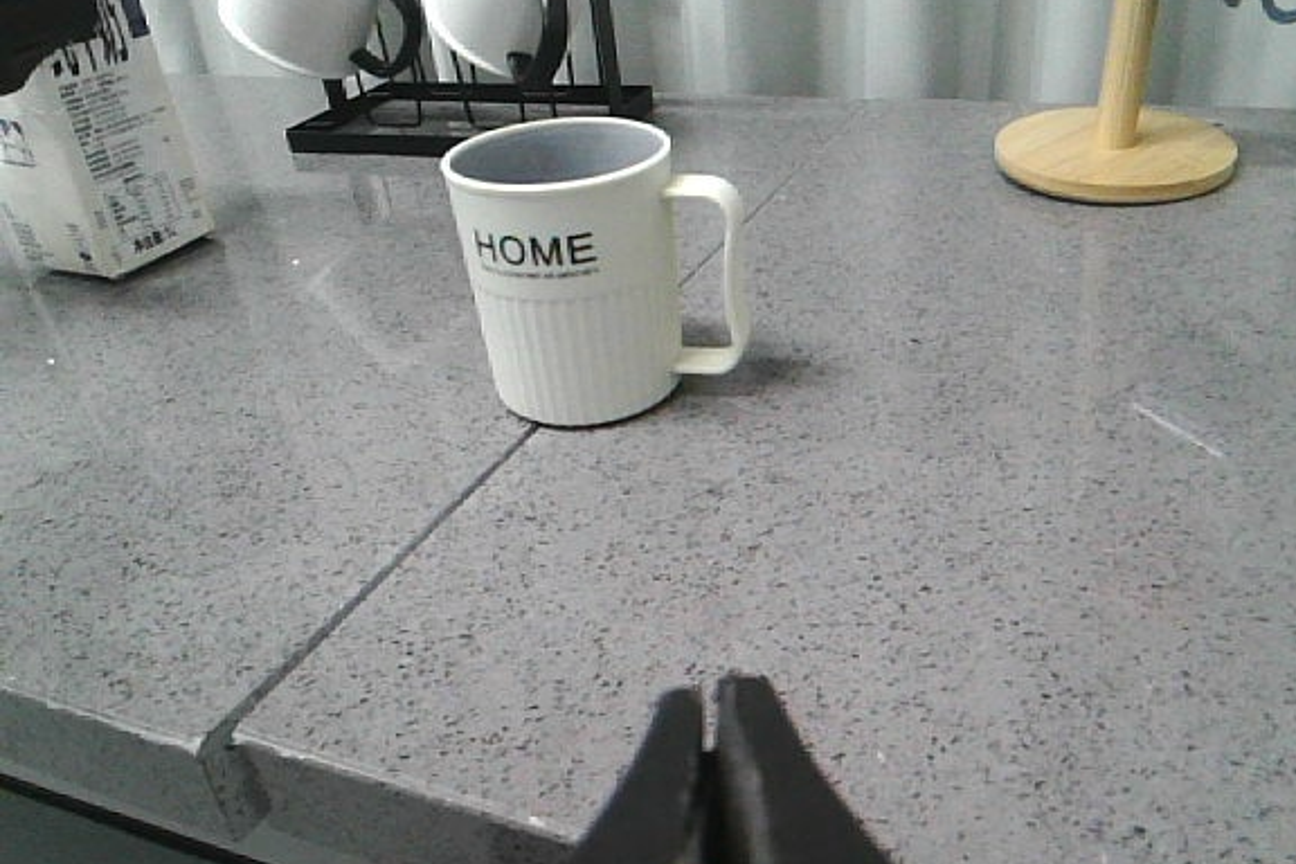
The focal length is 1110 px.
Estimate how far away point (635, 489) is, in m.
0.39
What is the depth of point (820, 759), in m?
0.28
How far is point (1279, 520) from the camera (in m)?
0.35
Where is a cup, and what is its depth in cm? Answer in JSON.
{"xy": [563, 201], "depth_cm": 36.8}
